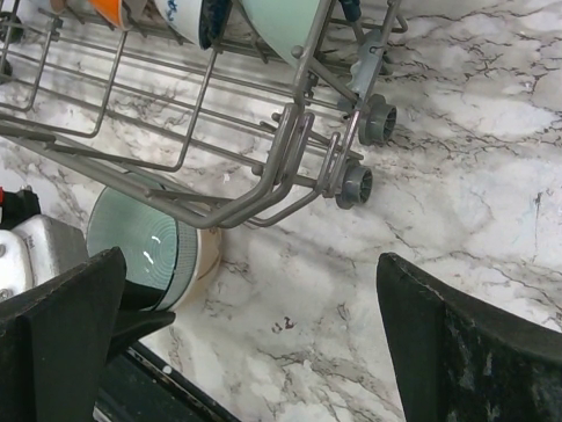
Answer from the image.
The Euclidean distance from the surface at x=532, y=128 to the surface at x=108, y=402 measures 0.430 metres.
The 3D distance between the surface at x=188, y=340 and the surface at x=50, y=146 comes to 0.212 metres.
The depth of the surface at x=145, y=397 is 0.417 metres.
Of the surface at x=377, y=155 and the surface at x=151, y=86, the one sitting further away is the surface at x=151, y=86.
